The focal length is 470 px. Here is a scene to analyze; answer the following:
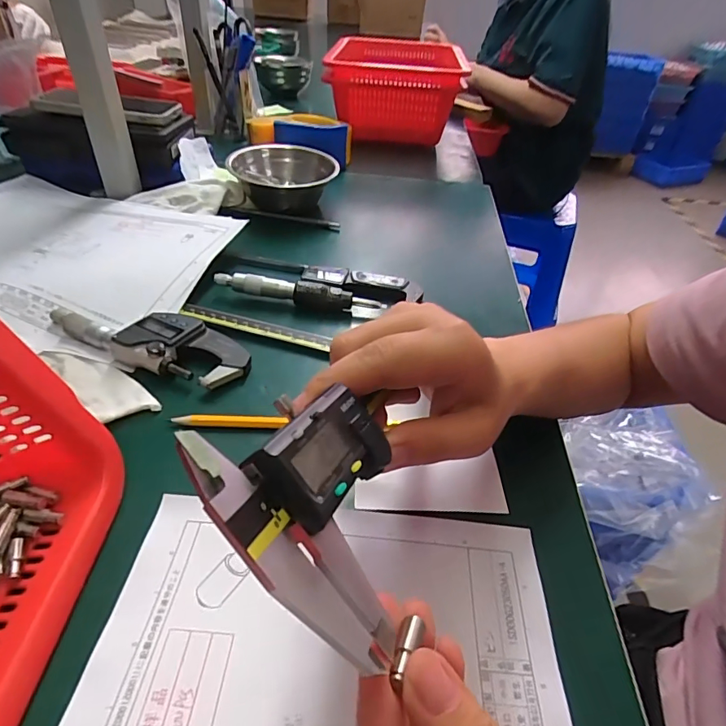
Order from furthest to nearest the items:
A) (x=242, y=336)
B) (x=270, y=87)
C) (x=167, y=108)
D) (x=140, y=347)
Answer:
1. (x=270, y=87)
2. (x=167, y=108)
3. (x=242, y=336)
4. (x=140, y=347)

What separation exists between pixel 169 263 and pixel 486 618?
37.5 centimetres

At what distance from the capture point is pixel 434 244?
796 millimetres

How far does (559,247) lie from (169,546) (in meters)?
1.25

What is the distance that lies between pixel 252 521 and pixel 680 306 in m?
0.29

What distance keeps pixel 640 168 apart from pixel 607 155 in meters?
0.20

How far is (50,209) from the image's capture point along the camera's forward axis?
20.27 inches

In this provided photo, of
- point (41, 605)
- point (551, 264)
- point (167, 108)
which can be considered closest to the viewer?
point (41, 605)

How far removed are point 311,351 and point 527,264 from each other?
4.267 feet

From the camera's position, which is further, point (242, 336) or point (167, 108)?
point (167, 108)

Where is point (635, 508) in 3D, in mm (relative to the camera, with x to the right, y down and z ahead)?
(366, 195, 633)

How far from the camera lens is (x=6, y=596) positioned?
218 mm

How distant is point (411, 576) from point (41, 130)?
58.7 cm

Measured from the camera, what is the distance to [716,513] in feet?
1.85

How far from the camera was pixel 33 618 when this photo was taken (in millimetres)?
211

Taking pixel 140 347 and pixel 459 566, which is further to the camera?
pixel 140 347

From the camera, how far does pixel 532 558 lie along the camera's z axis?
0.838 feet

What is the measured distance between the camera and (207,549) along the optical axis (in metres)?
0.25

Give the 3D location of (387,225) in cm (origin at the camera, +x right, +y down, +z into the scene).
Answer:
(3.7, -21.0, 72.2)

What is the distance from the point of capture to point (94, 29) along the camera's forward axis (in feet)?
1.40

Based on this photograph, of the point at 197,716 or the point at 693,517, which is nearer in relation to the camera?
the point at 197,716

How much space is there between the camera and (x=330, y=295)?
1.338 feet

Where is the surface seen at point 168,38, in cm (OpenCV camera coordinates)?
(-54.2, -90.2, 131.0)
